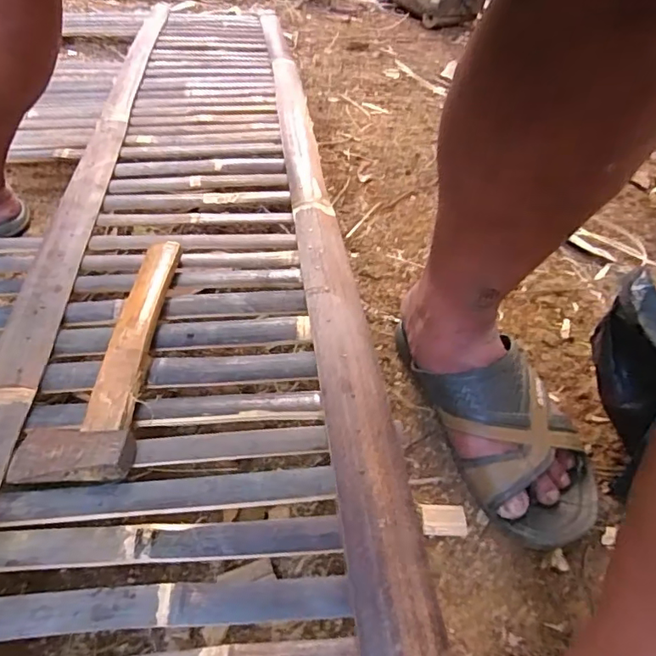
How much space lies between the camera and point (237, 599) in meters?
0.331

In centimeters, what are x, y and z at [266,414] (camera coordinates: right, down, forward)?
(-5.1, 6.9, 42.6)

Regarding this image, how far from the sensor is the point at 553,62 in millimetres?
315

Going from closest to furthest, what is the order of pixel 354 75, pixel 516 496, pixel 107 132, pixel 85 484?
pixel 85 484, pixel 516 496, pixel 107 132, pixel 354 75

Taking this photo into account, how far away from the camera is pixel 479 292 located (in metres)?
0.457

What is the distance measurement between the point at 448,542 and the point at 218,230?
0.491 m

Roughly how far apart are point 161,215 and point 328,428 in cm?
36.1

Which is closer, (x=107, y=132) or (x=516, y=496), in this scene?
(x=516, y=496)

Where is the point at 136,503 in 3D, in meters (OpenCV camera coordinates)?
(-0.135, 0.123, 0.367)

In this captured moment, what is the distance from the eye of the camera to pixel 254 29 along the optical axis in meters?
1.235

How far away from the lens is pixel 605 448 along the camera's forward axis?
0.526 metres

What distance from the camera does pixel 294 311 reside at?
1.714 feet

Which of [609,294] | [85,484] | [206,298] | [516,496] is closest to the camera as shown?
[85,484]

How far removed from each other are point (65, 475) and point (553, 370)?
48.2 centimetres

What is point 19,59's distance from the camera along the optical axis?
0.475 metres

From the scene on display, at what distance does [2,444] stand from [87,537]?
10.8 centimetres

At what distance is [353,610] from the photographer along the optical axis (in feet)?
1.071

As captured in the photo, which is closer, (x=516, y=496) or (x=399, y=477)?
(x=399, y=477)

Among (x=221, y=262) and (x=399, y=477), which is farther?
(x=221, y=262)

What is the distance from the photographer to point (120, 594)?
32.5cm

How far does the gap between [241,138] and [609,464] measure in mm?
629

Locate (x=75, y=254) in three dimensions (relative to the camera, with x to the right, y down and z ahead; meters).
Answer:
(-0.273, -0.080, 0.549)

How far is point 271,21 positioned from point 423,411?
3.723ft
